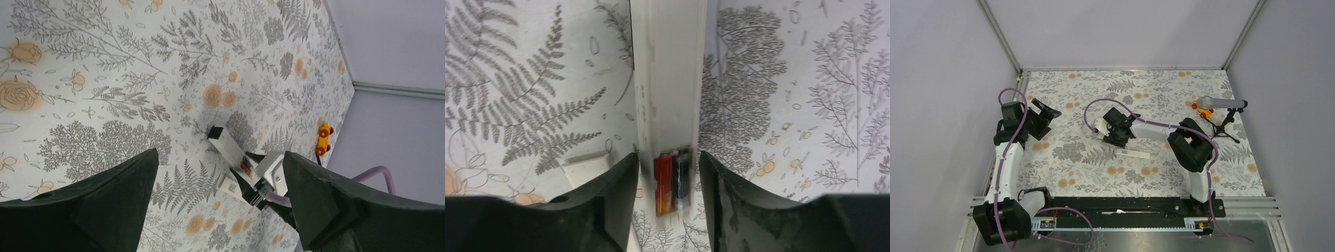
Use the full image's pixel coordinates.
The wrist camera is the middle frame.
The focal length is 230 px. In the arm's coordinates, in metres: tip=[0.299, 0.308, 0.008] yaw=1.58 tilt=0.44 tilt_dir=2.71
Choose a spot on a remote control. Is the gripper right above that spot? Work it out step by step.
Remote control: pixel (668, 78)
Spot straight below the gripper: (668, 156)
Gap right in the image ≈ -0.002 m
Gap up in the image ≈ 0.057 m
Image right, in the arm's axes = (cos(yaw), sin(yaw)) = (cos(1.58), sin(1.58)) = (-0.009, 1.000)
Image up, in the arm's axes = (-sin(yaw), cos(yaw)) = (-1.000, -0.009)
Move = gap right · image right + gap up · image up = -0.002 · (-0.009, 1.000) + 0.057 · (-1.000, -0.009) = (-0.057, -0.003) m
Goal = tip + move = (0.299, 0.308) + (-0.057, -0.003) = (0.242, 0.305) m
Distance to move = √((-0.057)² + (-0.003)²) = 0.057 m
Lined up (within 0.02 m)? 0.057 ≥ 0.02, so no
